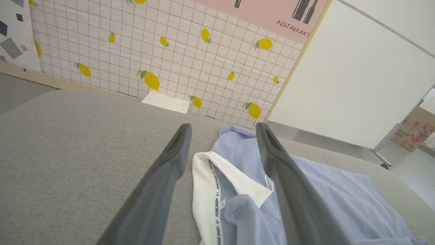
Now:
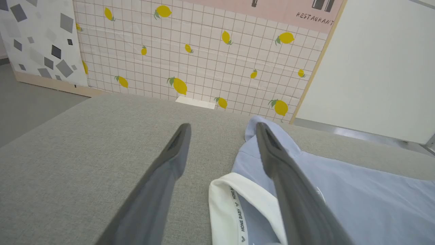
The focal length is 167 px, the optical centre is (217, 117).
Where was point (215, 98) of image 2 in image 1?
[190, 97]
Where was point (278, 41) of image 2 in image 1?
[257, 46]
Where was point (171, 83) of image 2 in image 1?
[142, 77]
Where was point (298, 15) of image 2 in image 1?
[278, 23]
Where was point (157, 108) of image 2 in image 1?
[126, 114]
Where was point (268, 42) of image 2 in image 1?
[248, 45]
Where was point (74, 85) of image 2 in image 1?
[24, 69]
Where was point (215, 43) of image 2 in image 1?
[194, 40]
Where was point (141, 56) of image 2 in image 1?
[109, 44]
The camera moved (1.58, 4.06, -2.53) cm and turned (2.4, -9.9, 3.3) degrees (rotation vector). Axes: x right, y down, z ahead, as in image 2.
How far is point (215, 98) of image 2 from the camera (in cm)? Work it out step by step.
In image 1: (190, 97)
Lens distortion: small
With the camera's turn undone = (190, 97) rotated by (-2.4, 9.9, -3.3) degrees = (218, 105)
Parallax in y = 105 - 98 = 7 px, too small to triangulate
Estimated depth ≈ 98.5 cm
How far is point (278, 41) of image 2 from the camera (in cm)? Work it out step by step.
In image 1: (257, 46)
Lens distortion: small
With the camera's turn undone = (257, 46) rotated by (-2.4, 9.9, -3.3) degrees = (284, 47)
Parallax in x = 284 - 278 = 6 px, too small to triangulate
Estimated depth ≈ 80.1 cm
